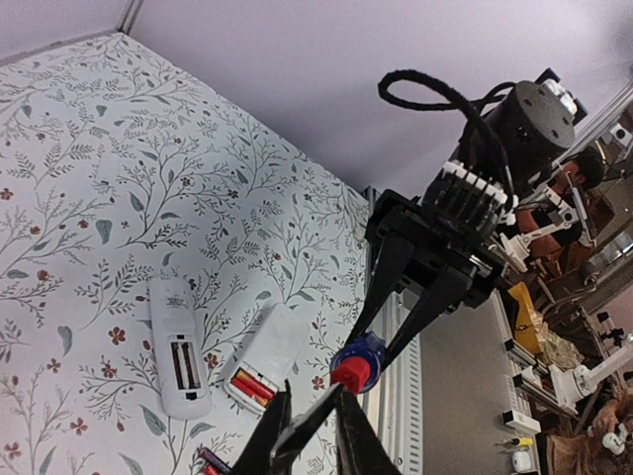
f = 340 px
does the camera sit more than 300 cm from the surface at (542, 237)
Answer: no
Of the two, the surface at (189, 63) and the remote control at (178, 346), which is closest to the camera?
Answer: the remote control at (178, 346)
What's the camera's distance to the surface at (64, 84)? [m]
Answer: 0.394 m
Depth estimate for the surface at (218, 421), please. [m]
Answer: 0.272 m
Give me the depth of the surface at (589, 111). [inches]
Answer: 22.7 in
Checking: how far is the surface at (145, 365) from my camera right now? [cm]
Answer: 26.4 cm
